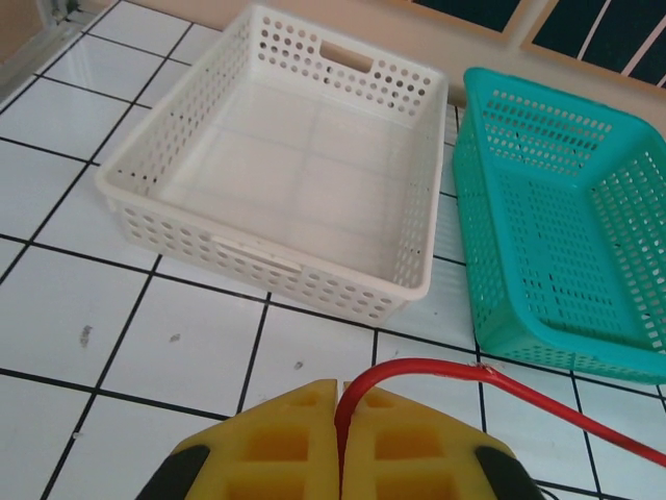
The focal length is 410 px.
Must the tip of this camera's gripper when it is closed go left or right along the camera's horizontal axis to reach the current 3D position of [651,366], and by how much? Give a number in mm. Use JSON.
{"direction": "right", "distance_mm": 224}

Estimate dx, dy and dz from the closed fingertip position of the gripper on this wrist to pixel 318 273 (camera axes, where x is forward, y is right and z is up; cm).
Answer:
(21.6, -1.0, 1.8)

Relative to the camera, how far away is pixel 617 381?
0.401 m

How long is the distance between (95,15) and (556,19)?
600 mm

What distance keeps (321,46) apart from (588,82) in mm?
383

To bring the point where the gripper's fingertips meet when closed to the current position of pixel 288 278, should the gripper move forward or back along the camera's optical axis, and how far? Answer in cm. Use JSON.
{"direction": "forward", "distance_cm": 23.5}

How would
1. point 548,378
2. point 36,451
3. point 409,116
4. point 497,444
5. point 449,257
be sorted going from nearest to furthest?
point 497,444 < point 36,451 < point 548,378 < point 449,257 < point 409,116

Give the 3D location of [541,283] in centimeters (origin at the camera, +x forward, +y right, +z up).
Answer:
(44.7, 23.0, -3.4)

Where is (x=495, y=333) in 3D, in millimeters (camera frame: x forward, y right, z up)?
(349, 140, -69)

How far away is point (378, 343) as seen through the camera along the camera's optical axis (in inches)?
14.18

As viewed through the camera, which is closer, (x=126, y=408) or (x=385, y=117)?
(x=126, y=408)

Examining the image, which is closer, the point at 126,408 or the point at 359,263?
the point at 126,408

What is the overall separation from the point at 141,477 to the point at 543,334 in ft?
0.922

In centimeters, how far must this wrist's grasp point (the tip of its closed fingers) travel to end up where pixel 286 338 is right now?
25.4

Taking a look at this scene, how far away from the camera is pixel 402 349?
36.3cm

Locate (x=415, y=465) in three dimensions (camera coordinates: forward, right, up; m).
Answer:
(0.060, 0.012, -0.031)

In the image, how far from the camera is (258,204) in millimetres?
412

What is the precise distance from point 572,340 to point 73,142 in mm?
469

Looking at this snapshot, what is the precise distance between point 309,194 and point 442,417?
0.377 m

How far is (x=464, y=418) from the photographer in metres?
0.340

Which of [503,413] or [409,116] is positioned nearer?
[503,413]

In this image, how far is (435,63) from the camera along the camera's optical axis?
57.7 cm

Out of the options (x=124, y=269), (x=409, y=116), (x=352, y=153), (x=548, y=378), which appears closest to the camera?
(x=124, y=269)

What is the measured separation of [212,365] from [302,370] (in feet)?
0.229

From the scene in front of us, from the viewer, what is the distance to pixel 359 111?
0.542m

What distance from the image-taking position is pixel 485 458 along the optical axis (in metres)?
0.061

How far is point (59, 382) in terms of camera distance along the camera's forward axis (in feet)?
0.922
